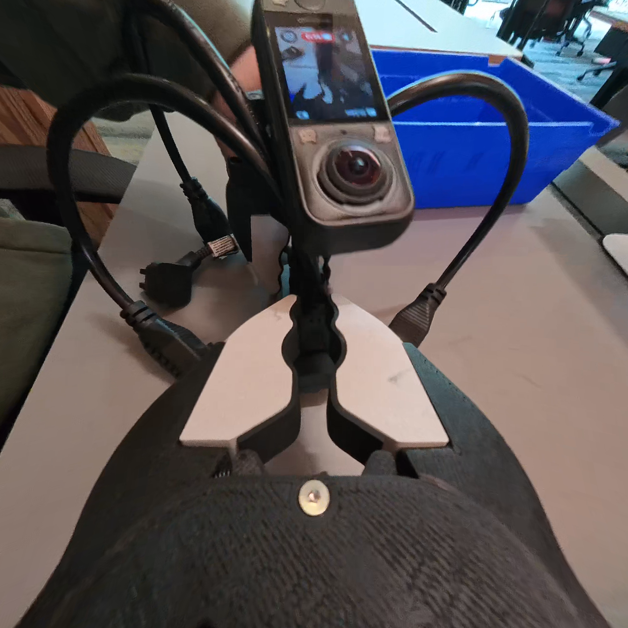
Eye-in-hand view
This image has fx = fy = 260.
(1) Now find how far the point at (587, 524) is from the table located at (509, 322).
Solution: 154 millimetres
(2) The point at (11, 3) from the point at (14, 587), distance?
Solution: 300 millimetres
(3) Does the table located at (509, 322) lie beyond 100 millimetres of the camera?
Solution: Yep
